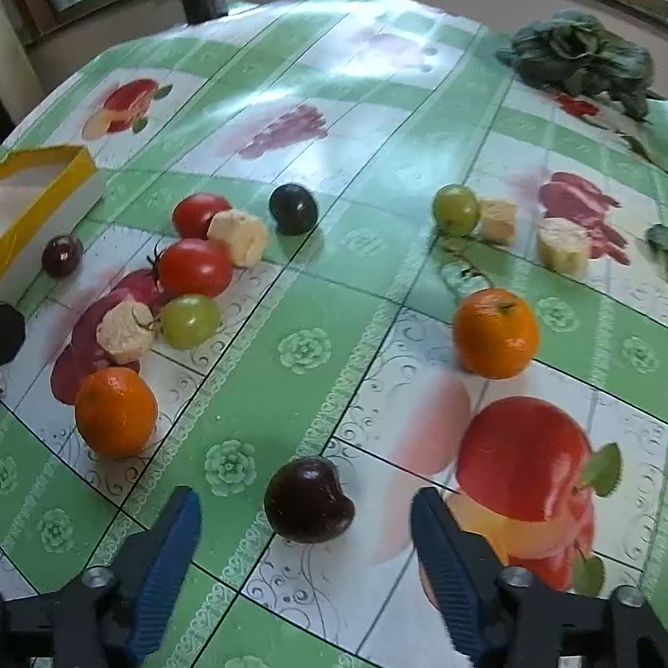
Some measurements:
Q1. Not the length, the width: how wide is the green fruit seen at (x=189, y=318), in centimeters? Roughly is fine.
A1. 3 centimeters

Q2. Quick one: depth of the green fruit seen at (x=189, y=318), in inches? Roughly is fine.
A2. 7 inches

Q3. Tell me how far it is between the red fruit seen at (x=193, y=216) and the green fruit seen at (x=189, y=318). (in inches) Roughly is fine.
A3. 3 inches

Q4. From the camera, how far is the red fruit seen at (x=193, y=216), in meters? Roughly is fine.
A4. 0.20 meters

